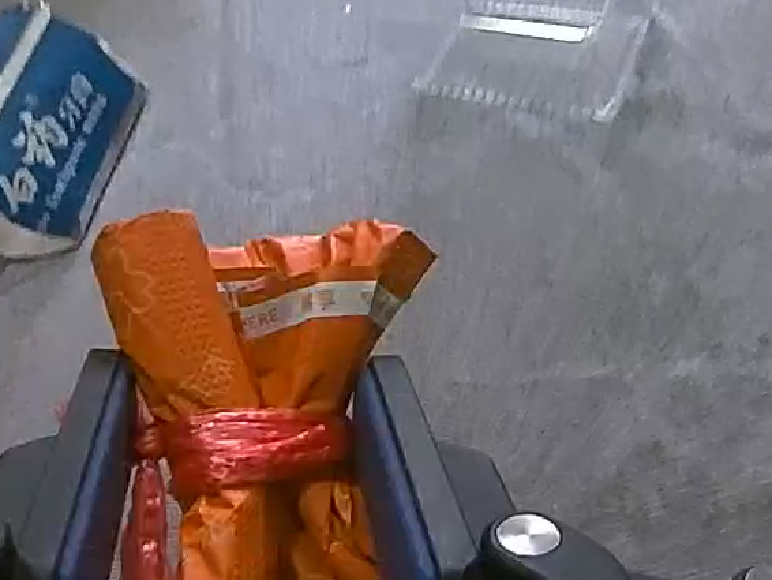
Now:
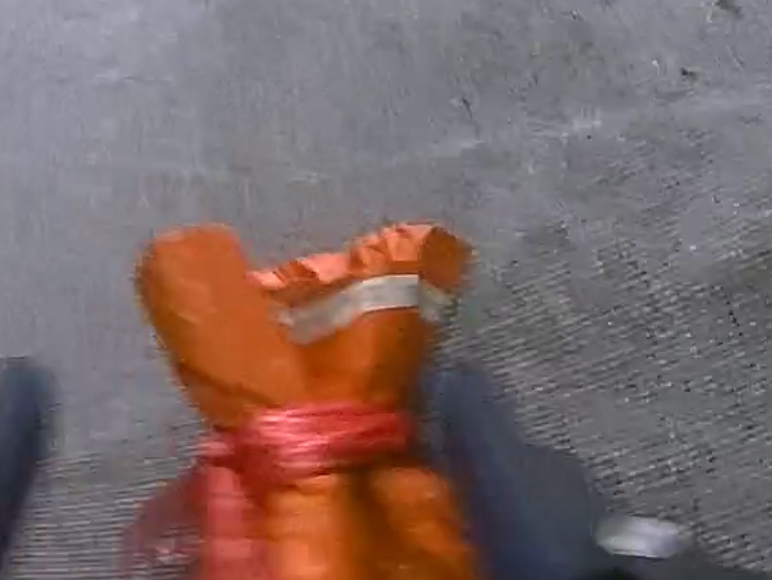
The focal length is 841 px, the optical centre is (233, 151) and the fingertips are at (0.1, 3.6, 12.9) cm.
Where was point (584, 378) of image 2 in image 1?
[663, 555]
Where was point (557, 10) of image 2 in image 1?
[673, 273]
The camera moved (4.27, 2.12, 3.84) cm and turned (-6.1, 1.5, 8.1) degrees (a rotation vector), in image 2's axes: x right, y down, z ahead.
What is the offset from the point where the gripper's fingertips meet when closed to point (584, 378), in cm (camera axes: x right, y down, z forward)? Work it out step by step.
Match in image 1: (663, 555)
Lens distortion: too large to triangulate
Depth by eye ≈ 11.4 cm
Right of the camera ≈ 5.2 cm
Down from the camera ≈ 3.4 cm
Offset = (right, down, depth) − fingertips = (5.2, 3.4, 11.4) − (0.1, 3.6, 12.9) = (5.1, -0.2, -1.5) cm
Would the fingertips close on that exact spot? no
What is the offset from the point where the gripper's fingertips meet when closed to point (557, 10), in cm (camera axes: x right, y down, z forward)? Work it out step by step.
Match in image 1: (673, 273)
Lens distortion: too large to triangulate
Depth by eye ≈ 14.5 cm
Right of the camera ≈ 6.0 cm
Down from the camera ≈ -2.6 cm
Offset = (right, down, depth) − fingertips = (6.0, -2.6, 14.5) − (0.1, 3.6, 12.9) = (5.9, -6.2, 1.6) cm
Would the fingertips close on that exact spot? no
